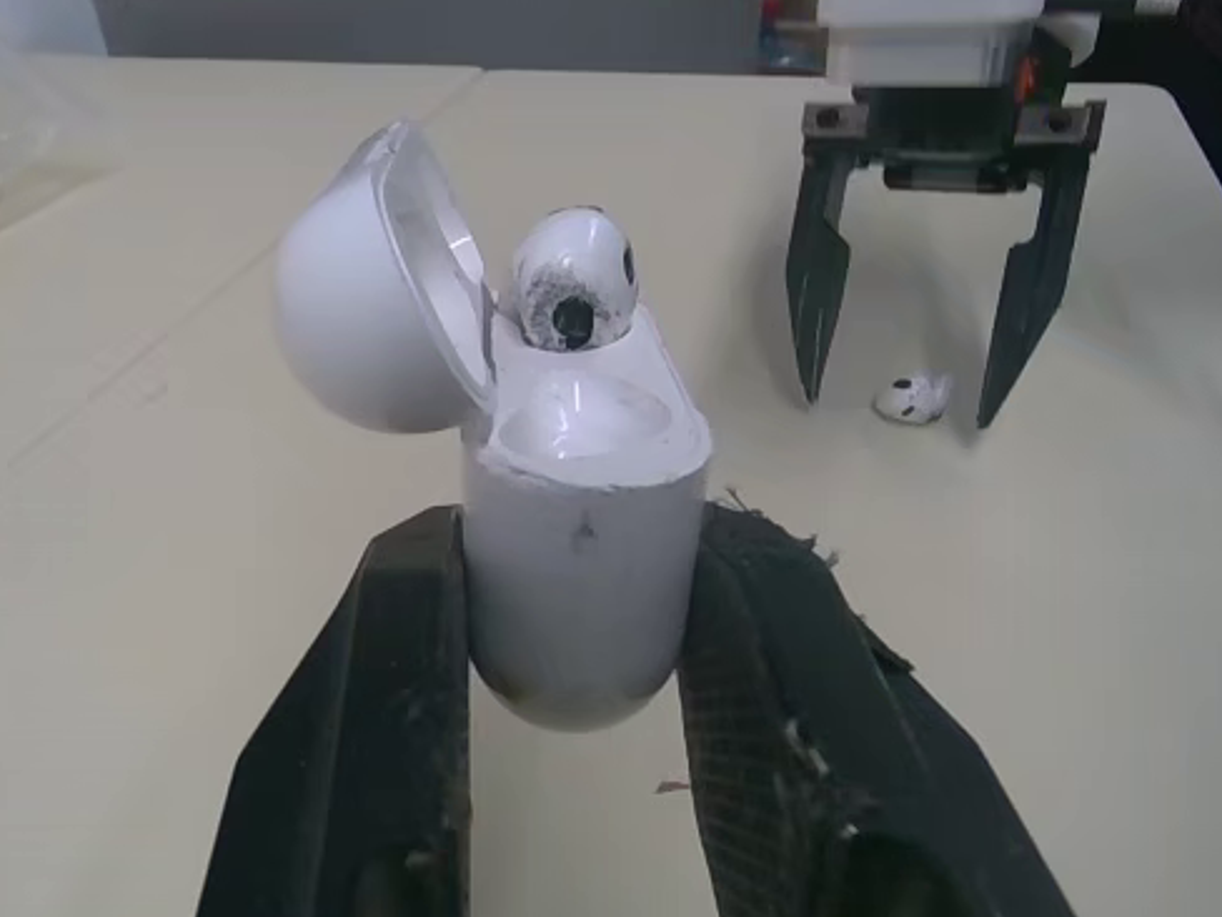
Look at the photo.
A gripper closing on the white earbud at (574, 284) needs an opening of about 1.0 centimeters.
